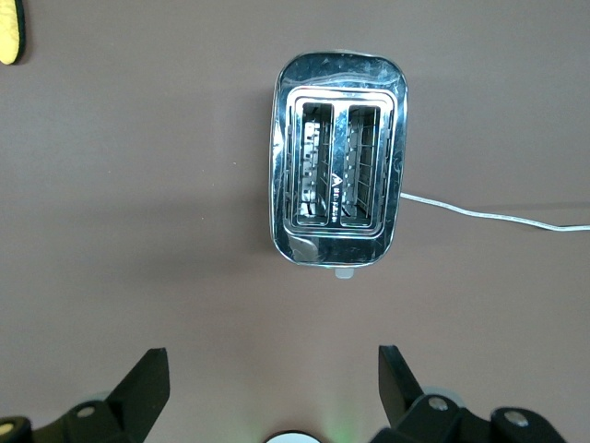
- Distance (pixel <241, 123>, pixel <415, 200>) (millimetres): 314
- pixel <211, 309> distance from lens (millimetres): 638
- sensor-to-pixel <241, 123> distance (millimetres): 571
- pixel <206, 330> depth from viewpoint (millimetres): 646
